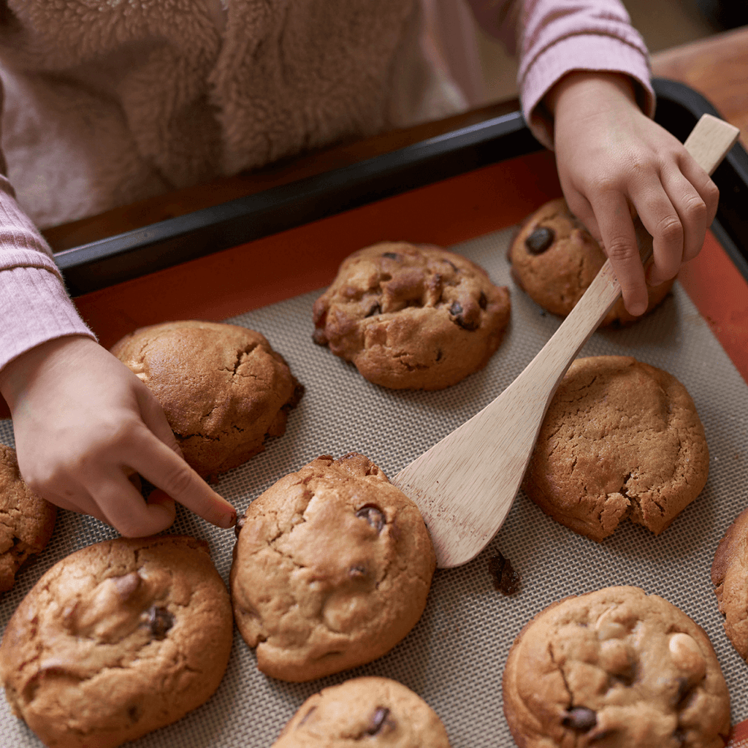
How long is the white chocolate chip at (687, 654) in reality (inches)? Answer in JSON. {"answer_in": 0.7}
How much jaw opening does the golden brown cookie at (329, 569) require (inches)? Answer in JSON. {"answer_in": 2.8}
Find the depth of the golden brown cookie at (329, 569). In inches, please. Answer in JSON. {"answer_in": 12.8}
